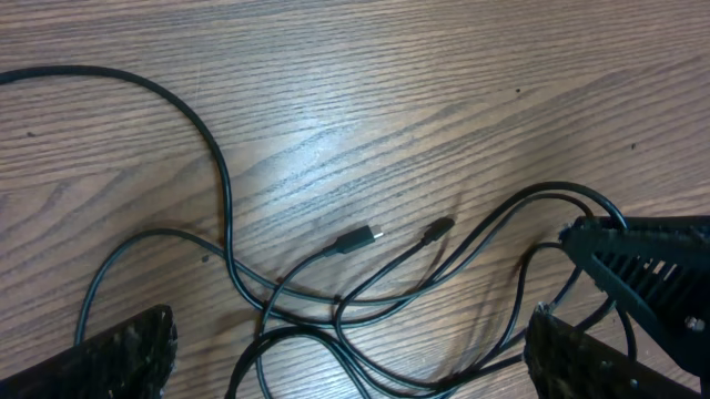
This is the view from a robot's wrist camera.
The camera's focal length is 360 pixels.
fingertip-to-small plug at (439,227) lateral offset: Right by 6.4 centimeters
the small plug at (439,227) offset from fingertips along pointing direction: 16.7 centimeters
